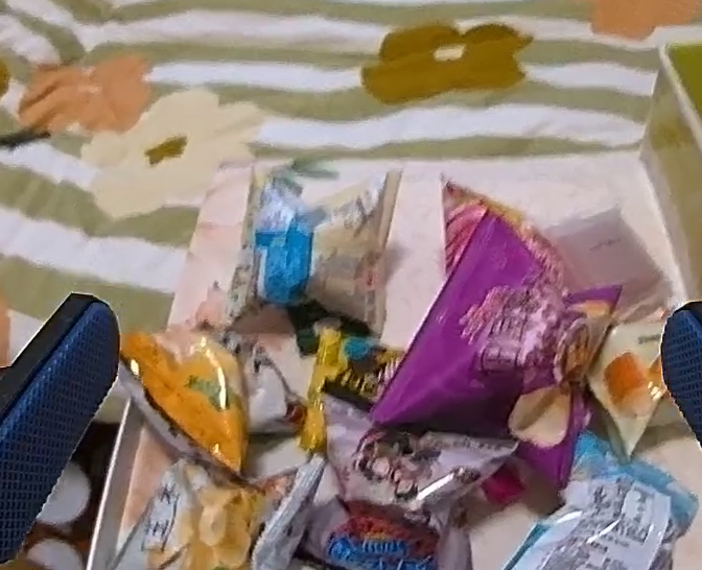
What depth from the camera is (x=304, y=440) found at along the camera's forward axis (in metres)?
0.409

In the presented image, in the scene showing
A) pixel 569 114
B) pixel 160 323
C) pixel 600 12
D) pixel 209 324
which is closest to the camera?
pixel 209 324

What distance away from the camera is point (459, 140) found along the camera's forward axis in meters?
0.899

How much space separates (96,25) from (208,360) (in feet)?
3.243

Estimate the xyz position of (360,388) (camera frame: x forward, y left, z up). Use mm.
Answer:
(412, -6, -68)

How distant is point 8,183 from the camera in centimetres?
88.0

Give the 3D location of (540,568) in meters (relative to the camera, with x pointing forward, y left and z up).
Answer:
(0.311, -0.095, -0.157)

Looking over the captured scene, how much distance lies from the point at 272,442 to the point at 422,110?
0.658 m

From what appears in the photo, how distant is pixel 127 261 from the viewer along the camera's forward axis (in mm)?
824

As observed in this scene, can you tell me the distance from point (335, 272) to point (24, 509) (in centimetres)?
37.2

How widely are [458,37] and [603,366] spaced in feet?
2.696

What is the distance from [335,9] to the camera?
1.117 metres

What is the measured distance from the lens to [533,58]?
3.334ft

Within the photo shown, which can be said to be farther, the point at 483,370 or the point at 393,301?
the point at 393,301

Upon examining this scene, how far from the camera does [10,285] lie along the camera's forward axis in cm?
80.2

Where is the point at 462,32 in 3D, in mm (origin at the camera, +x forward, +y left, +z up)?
(1062, -197, 443)

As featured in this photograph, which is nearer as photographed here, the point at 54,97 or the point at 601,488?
the point at 601,488

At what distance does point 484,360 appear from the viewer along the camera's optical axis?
0.338 m

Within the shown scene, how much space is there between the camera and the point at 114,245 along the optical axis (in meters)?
0.839

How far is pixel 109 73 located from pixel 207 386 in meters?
0.866

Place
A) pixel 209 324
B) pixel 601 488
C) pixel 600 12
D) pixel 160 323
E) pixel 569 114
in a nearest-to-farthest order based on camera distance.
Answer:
pixel 601 488 → pixel 209 324 → pixel 160 323 → pixel 569 114 → pixel 600 12

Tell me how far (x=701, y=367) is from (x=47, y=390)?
0.107m

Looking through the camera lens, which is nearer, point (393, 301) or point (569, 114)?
point (393, 301)
